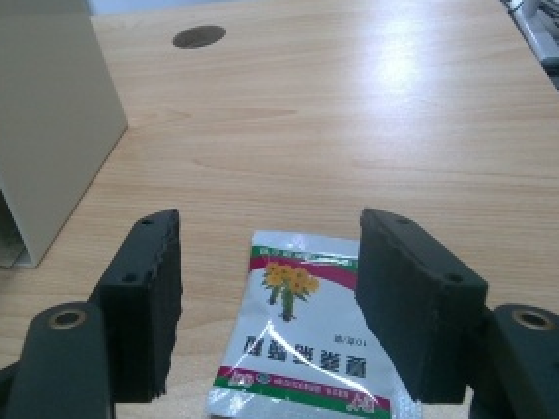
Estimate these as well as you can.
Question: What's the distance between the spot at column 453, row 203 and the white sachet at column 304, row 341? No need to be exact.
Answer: Roughly 10 cm.

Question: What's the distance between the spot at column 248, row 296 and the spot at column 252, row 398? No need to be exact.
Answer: Roughly 4 cm.

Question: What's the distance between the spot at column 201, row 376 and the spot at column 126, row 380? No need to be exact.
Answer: Roughly 9 cm.

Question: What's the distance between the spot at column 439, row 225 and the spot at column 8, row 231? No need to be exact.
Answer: Roughly 20 cm.

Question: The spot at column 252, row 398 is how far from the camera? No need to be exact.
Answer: Its depth is about 15 cm.

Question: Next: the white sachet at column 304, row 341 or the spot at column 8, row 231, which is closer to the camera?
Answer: Going with the white sachet at column 304, row 341.

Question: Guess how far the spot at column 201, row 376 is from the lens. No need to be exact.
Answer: Estimated at 16 cm.

